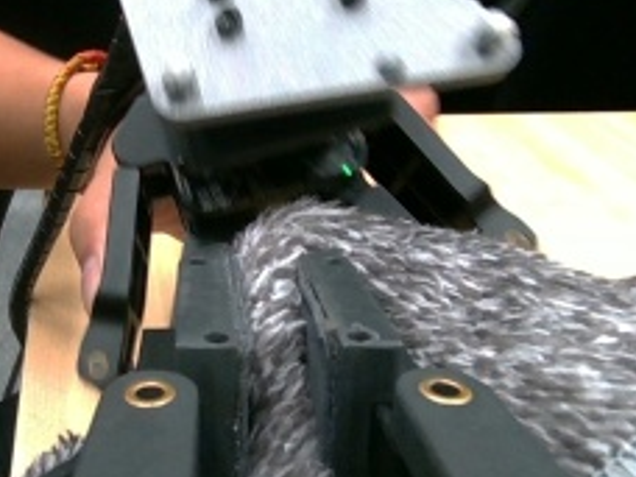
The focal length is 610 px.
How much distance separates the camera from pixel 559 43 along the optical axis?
1.325m

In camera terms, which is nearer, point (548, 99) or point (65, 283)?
point (65, 283)

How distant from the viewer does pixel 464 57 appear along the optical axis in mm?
124

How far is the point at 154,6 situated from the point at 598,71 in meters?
1.448

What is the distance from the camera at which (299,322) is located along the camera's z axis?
0.296 feet

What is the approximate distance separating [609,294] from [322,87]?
0.189 ft

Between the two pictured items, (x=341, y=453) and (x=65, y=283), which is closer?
(x=341, y=453)

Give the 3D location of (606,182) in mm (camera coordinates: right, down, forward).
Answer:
(225, -44, 533)

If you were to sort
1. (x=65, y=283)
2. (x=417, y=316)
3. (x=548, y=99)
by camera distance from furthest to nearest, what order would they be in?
1. (x=548, y=99)
2. (x=65, y=283)
3. (x=417, y=316)

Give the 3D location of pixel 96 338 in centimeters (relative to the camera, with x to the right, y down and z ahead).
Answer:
(-5.2, 2.4, 13.5)

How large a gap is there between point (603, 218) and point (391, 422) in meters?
0.459

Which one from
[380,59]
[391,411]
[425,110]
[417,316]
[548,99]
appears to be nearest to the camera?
[391,411]

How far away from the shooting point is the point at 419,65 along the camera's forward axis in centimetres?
12.0

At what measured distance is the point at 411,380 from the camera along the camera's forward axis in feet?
0.234

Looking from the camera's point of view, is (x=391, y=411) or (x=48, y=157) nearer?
(x=391, y=411)

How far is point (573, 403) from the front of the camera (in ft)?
0.292

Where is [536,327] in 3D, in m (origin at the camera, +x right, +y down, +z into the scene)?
(0.032, 0.013, 0.097)

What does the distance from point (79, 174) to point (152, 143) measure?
0.309 ft

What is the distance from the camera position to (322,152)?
0.487 feet

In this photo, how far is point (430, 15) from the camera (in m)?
0.125

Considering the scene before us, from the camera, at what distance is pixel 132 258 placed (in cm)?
14.1

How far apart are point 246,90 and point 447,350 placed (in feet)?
0.183

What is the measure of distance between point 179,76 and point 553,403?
79mm
